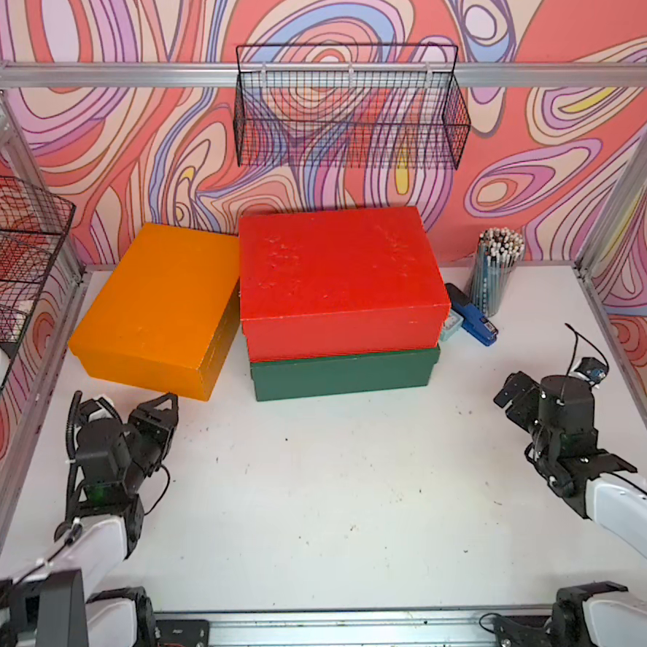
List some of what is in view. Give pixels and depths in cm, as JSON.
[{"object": "red shoebox", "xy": [350, 282], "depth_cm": 89.1}, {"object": "blue black stapler", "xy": [471, 317], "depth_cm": 109.2}, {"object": "small teal alarm clock", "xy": [454, 322], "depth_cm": 109.3}, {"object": "green shoebox", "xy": [413, 369], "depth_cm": 94.3}, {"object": "clear cup of pencils", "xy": [500, 249], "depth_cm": 100.7}]
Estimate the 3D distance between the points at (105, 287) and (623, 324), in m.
1.074
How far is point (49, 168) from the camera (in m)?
1.059
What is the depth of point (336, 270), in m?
0.919
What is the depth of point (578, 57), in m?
0.922
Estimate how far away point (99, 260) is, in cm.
124.8
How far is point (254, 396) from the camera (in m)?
0.996
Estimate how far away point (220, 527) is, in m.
0.990
